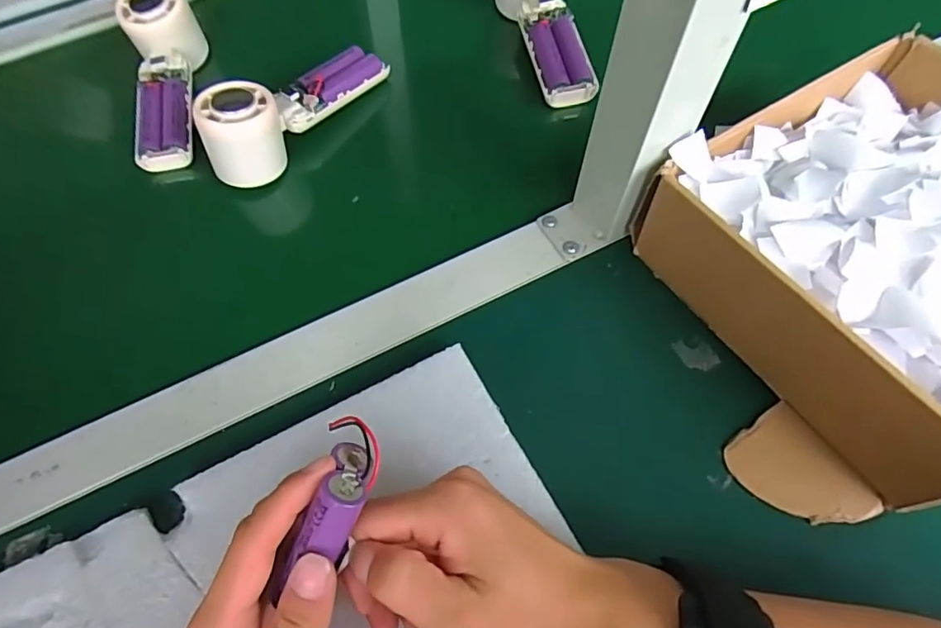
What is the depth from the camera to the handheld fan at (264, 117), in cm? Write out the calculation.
Opposite edges: (194, 123), (390, 72)
Real size across the view: about 15.5 cm
Size in pixels = sqrt((390 - 194)^2 + (123 - 72)^2) = 203 px
Focal length: about 540 px
Depth = focal length * real size / size in pixels = 540 * 15.5 / 203 = 41.2 cm
